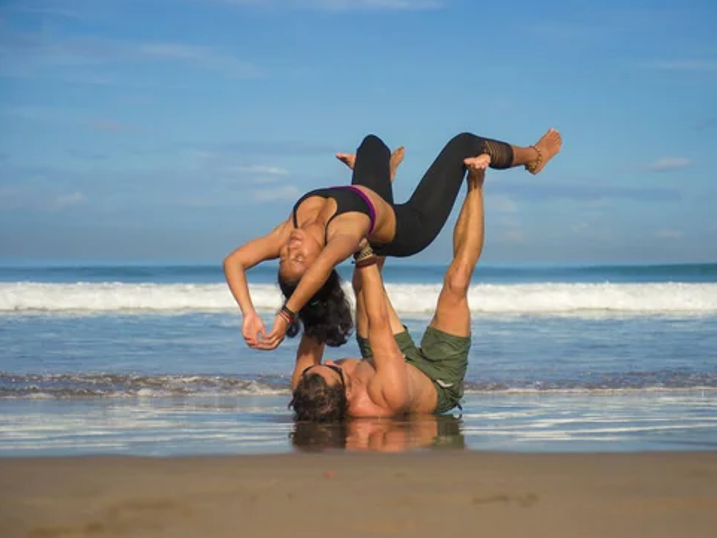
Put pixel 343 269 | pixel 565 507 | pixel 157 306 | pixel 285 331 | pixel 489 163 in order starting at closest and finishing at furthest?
pixel 565 507
pixel 285 331
pixel 489 163
pixel 157 306
pixel 343 269

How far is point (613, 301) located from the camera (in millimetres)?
20440

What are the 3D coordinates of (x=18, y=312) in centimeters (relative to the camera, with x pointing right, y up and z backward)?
(-598, -76, -1796)

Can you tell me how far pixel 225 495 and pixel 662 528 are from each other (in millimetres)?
1642

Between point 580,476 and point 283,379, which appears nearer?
point 580,476

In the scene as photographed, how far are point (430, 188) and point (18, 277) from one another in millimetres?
31455

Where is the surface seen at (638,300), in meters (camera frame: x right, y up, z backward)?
(5.76, -0.64, -20.63)

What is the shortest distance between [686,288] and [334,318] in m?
16.2

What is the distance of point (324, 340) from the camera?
726cm

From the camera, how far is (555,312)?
62.2ft

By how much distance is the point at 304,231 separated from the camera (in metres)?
6.58

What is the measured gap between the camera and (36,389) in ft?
27.9

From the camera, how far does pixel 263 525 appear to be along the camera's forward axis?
3.54 m

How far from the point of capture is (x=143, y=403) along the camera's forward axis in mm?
7922

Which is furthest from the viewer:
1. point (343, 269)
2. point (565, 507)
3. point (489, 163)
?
point (343, 269)

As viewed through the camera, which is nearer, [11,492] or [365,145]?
[11,492]

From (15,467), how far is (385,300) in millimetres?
2889

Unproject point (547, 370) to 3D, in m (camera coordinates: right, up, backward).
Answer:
(1.87, -1.00, -9.91)

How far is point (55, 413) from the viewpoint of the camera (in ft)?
23.5

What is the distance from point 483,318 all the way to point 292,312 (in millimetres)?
11342

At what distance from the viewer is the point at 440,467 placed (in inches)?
177

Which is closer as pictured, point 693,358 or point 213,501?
point 213,501

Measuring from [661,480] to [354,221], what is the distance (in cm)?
298
